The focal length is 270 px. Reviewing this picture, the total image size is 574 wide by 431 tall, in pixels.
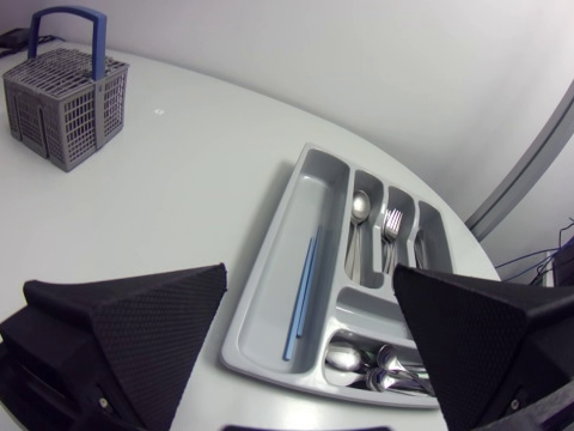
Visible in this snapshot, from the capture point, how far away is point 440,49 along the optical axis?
1.688 ft

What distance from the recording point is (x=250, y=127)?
0.530 metres

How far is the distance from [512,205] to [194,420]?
727mm

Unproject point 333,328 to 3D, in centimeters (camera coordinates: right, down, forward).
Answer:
(4.3, 11.1, 24.7)

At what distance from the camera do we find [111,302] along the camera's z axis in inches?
1.80

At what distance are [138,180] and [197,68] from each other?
49.1 centimetres

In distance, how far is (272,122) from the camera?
57.6cm

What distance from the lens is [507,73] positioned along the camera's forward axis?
491 mm

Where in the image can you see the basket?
(65, 102)

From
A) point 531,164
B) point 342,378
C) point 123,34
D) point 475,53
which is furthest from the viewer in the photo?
point 123,34

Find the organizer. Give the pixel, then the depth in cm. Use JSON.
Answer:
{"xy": [276, 269], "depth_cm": 32.3}

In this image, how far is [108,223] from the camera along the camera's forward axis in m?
0.278

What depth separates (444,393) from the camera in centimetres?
5.9

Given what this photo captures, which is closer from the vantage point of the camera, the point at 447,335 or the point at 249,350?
the point at 447,335

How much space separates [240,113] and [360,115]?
1.096 ft

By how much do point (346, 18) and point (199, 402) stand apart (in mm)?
750

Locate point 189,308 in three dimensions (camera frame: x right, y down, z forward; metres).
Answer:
(-0.031, 0.029, 0.078)

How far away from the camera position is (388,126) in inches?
27.41

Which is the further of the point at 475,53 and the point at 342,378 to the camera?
the point at 475,53
